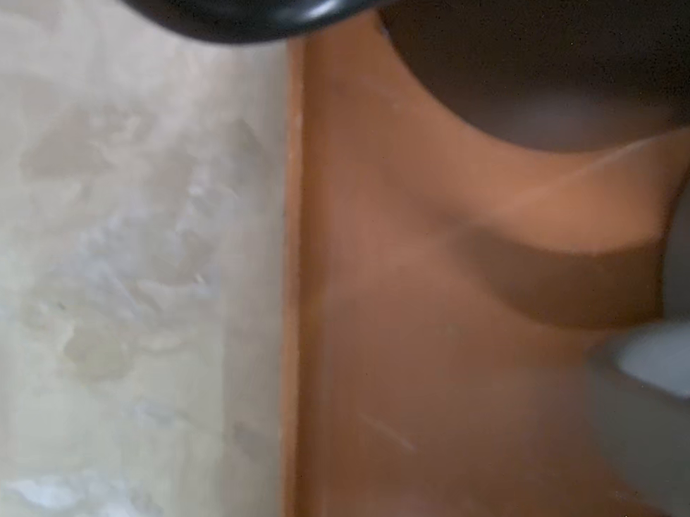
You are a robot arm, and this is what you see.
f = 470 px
(1) How far is pixel 511,482 from me, looking through this camera?
Solution: roughly 9.9 cm
(2) How far is pixel 459,390 from where the picture was taken?
Solution: roughly 9.8 cm
(3) Estimate the real-world distance between pixel 524,470 and pixel 511,482.
Solution: roughly 0.4 cm
(4) What is the distance between the camera and pixel 254,236?
Solution: roughly 9.5 cm
